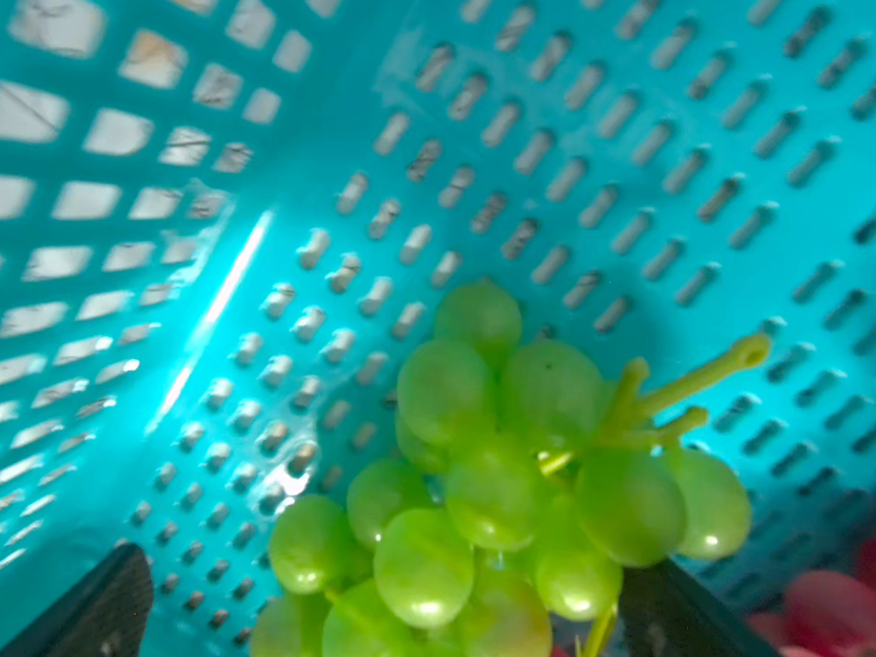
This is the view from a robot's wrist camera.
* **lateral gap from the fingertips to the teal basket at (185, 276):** Left by 4.2 centimeters.
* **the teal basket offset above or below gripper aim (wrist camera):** Up by 4.3 centimeters.
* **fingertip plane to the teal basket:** 3.4 centimeters.
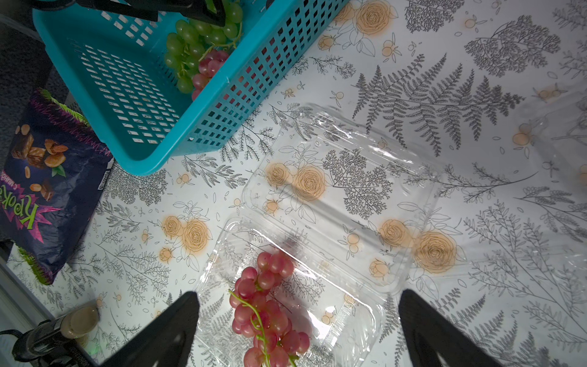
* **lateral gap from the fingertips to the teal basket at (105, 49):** Left by 25.4 centimeters.
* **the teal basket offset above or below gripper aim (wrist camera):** Up by 11.7 centimeters.
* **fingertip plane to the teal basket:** 25.1 centimeters.
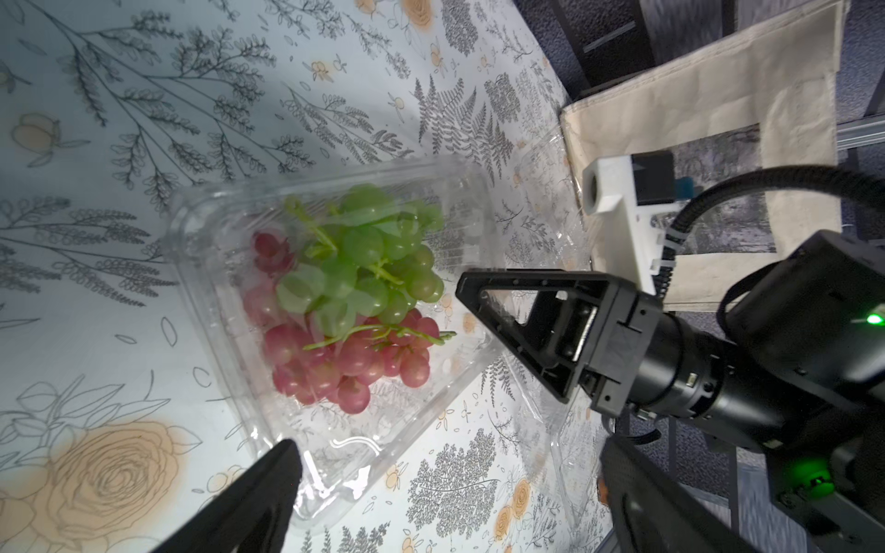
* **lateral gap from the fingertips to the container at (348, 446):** Left by 6.5 centimeters.
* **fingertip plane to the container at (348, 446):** 7.3 centimeters.
